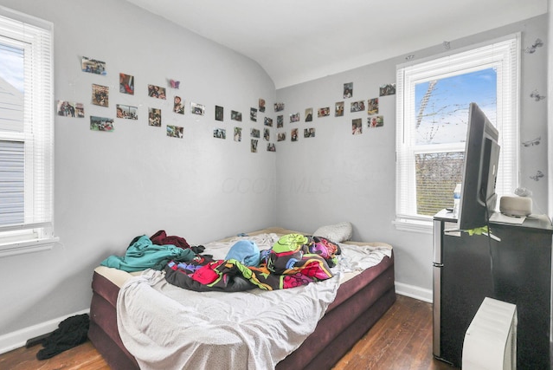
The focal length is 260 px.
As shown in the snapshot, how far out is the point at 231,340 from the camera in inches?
42.0

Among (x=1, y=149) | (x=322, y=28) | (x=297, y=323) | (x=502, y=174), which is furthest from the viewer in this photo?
(x=322, y=28)

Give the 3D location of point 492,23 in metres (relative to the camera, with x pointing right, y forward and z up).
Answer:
(1.81, 2.20, 1.35)

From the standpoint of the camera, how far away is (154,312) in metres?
1.31

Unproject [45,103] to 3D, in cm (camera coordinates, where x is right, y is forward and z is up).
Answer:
(-164, 186, 58)

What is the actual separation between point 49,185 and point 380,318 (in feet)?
8.98

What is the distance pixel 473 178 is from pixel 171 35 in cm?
271

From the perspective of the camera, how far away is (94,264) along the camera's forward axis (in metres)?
2.10

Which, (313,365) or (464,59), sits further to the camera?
(464,59)

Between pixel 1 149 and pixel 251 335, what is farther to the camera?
pixel 1 149

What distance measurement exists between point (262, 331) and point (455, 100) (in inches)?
101

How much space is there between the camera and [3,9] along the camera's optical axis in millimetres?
1692

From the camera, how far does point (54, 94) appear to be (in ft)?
6.21

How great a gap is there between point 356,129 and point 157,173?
2.13 metres

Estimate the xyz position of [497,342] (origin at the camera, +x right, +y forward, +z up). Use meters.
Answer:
(0.82, 0.98, -0.58)

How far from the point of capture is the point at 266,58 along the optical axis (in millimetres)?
3272

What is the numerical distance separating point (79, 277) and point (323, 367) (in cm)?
189

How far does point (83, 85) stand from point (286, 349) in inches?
90.9

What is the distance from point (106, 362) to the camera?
5.37 feet

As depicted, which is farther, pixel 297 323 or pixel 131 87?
pixel 131 87

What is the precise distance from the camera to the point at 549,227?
1.33 meters

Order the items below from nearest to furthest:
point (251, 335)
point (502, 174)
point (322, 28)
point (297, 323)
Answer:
1. point (251, 335)
2. point (297, 323)
3. point (502, 174)
4. point (322, 28)

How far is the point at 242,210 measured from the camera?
3.27 metres
